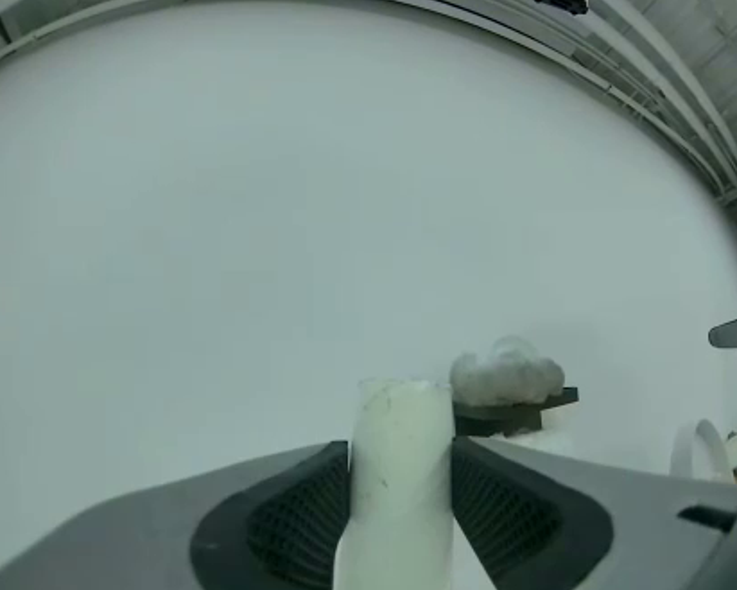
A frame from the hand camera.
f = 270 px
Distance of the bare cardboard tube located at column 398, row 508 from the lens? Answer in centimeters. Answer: 9.2cm.
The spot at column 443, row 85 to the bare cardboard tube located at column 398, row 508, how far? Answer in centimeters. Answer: 89.1cm.
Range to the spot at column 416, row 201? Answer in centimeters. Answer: 46.9cm.
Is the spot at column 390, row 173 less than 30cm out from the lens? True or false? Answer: False.
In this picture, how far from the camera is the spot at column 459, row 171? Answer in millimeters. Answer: 516mm.
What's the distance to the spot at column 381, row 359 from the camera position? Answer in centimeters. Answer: 37.0cm.
